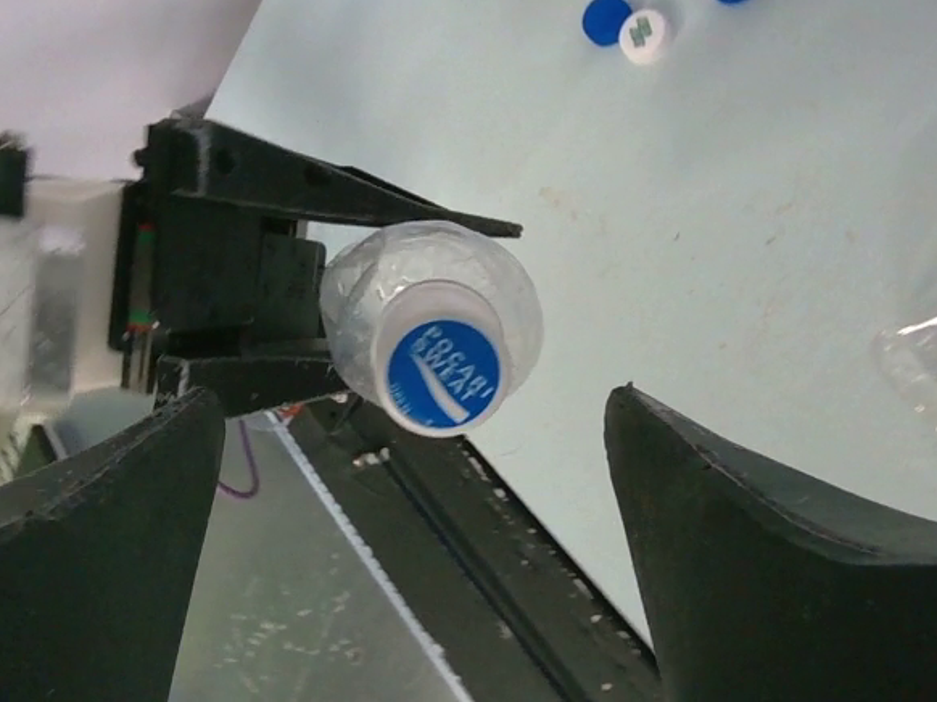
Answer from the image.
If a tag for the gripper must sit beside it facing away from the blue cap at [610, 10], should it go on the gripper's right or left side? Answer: Left.
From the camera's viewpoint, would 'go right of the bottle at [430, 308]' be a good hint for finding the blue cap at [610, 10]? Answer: Yes.
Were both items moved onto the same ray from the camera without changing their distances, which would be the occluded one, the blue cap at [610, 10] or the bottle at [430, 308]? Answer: The blue cap.
